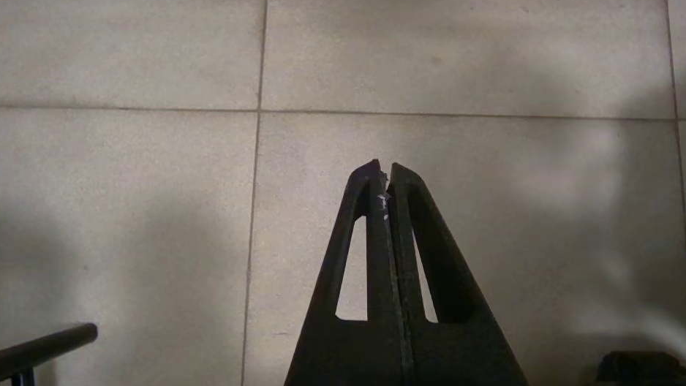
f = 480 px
Input: If I'm looking through this camera, how far away is pixel (593, 156)? Reply in plain English.
Output: The estimated depth of pixel (593, 156) from the camera is 26.2 in.
Input: Work out how far pixel (408, 133) is from the camera's viewpoint. Reply in plain English.
Output: Relative to the camera, pixel (408, 133) sits at a depth of 26.6 in.
Input: What distance is pixel (111, 222) from the camera at? Reply in plain English.
Output: From the look of it, pixel (111, 222) is 26.3 in from the camera.
Input: depth from camera for pixel (562, 262)
Reply in plain English.
Output: The range from the camera to pixel (562, 262) is 25.3 in.
Input: How far off is pixel (408, 133) from pixel (593, 156)? Reply in plain English.
Output: The 3D distance between pixel (593, 156) and pixel (408, 133) comes to 10.1 in.
